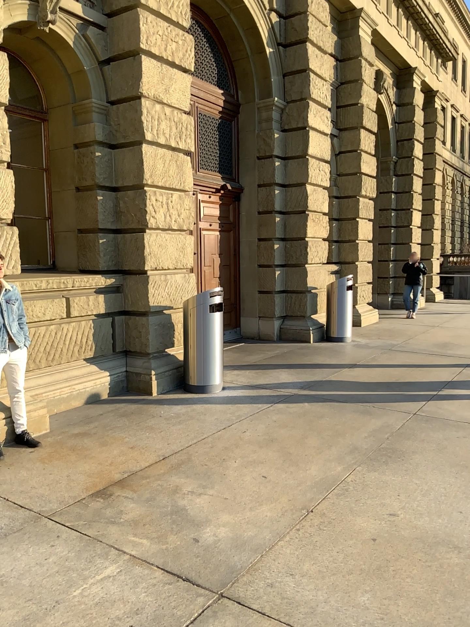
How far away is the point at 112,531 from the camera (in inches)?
123

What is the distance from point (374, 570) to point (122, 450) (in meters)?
2.40

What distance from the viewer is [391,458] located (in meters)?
4.12

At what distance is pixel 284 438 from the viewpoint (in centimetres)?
463

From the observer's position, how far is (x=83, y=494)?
359cm

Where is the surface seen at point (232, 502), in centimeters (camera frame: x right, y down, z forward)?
(-1, 131, 349)

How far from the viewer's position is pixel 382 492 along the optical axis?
3.59 meters

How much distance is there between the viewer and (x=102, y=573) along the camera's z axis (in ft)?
8.96

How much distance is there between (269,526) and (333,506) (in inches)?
19.4

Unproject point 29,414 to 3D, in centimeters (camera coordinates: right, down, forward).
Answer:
(-188, 99, 478)

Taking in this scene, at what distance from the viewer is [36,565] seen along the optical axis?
2.81 metres

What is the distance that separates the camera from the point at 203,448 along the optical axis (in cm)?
448

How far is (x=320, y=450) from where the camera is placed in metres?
4.33

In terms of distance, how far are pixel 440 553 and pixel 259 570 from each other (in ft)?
3.40

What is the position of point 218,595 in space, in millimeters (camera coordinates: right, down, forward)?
(-79, 1418, 2555)
